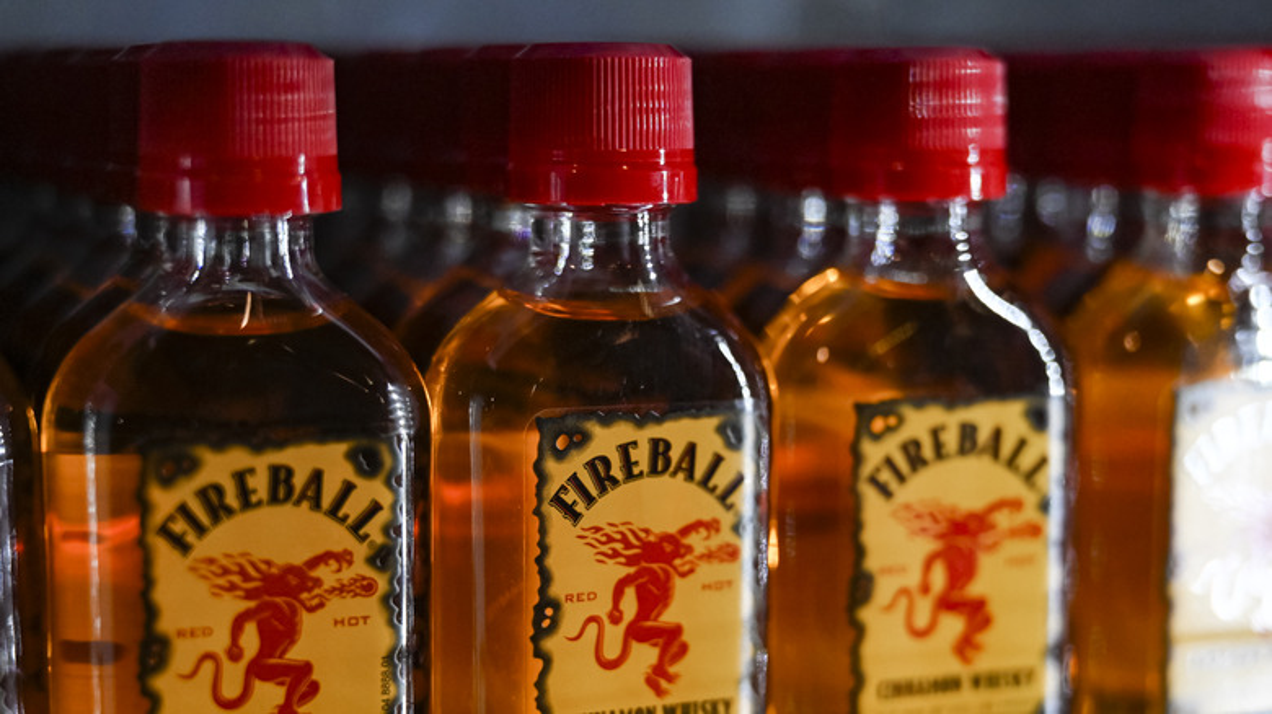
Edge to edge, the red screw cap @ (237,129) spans 2.1 cm.
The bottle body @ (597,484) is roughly 3.7 cm across.
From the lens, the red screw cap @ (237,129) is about 24.9 cm away.
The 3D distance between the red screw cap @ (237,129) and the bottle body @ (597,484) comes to 5.7 cm.
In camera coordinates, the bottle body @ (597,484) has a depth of 26.9 cm.
